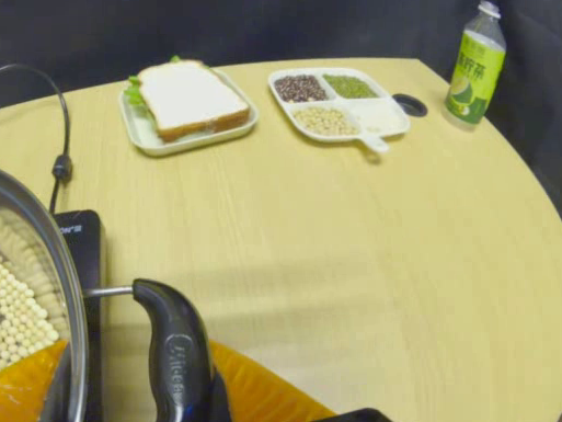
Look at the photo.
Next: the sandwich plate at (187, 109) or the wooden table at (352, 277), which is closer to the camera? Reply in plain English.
I'd say the wooden table.
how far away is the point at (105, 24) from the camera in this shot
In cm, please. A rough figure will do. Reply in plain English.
I'd say 45 cm.
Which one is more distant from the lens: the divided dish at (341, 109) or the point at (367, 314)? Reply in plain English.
The divided dish at (341, 109) is more distant.
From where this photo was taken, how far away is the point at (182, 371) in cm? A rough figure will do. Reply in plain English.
Roughly 10 cm.
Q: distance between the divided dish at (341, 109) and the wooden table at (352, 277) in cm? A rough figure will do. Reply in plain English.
They're about 24 cm apart.
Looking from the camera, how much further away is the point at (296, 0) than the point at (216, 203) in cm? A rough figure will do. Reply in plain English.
The point at (296, 0) is farther by 22 cm.
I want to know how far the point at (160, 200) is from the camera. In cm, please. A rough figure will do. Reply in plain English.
About 32 cm from the camera.
